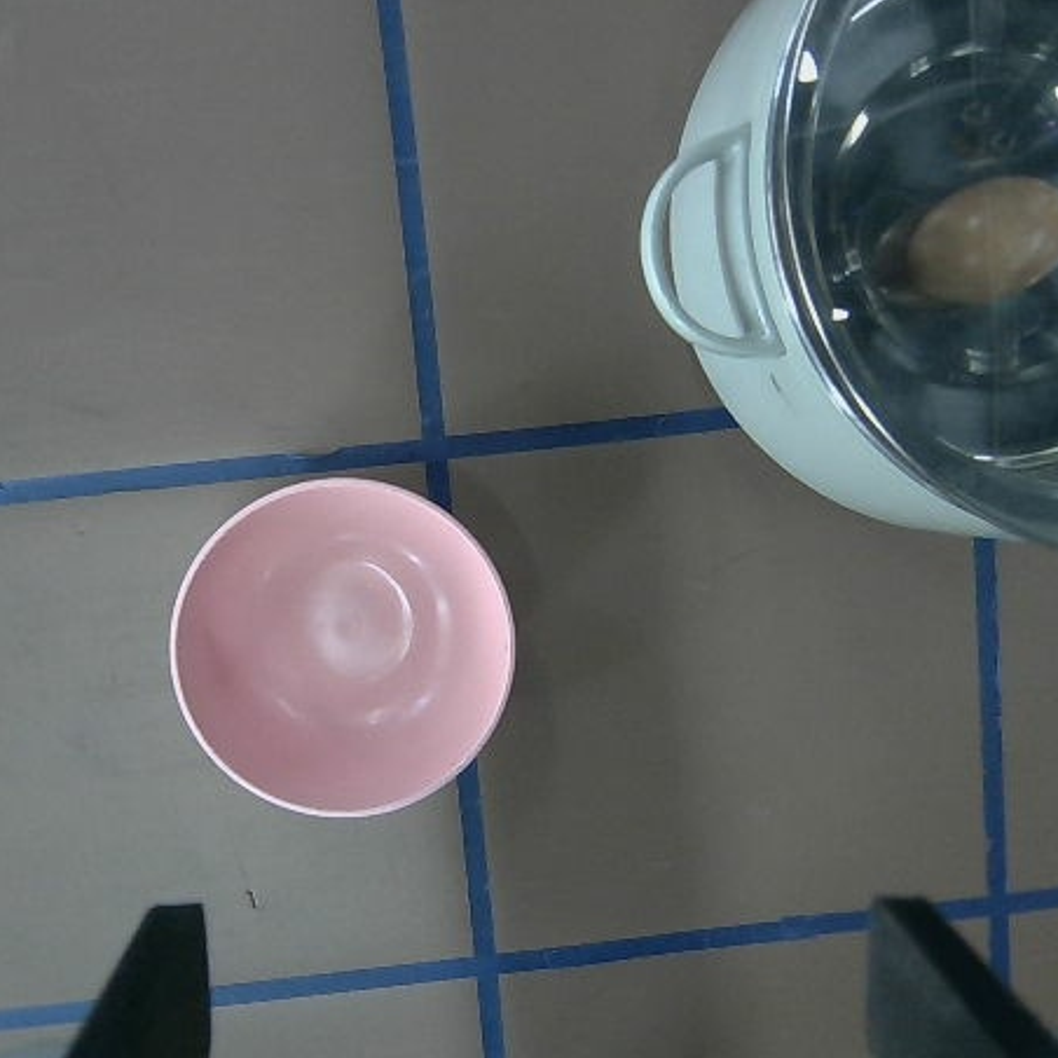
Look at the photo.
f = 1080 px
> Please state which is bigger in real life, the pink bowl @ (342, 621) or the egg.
The pink bowl.
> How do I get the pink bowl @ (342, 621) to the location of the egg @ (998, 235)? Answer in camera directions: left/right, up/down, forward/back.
Right 9.6 inches, up 5.8 inches, back 2.9 inches.
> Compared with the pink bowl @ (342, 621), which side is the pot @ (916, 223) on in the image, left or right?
Right.
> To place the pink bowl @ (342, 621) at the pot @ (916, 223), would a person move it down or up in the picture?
Up.
